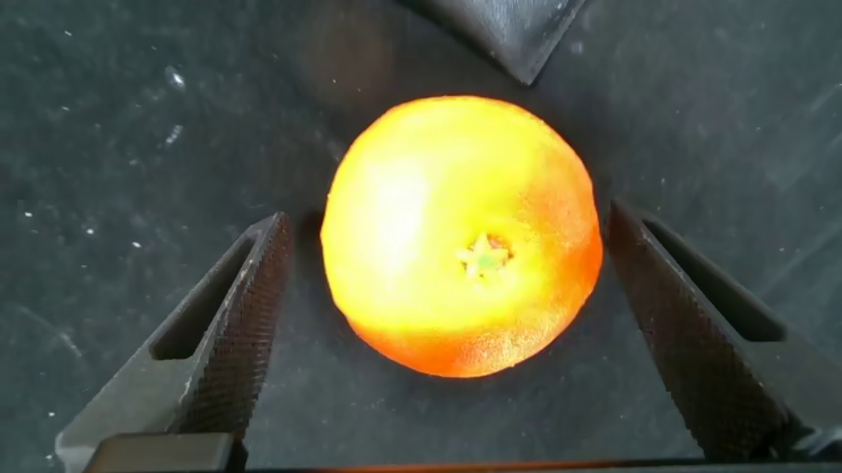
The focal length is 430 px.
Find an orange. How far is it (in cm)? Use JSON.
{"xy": [463, 243], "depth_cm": 8.9}
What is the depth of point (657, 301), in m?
0.094
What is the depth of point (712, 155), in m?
0.151
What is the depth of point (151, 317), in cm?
13.4
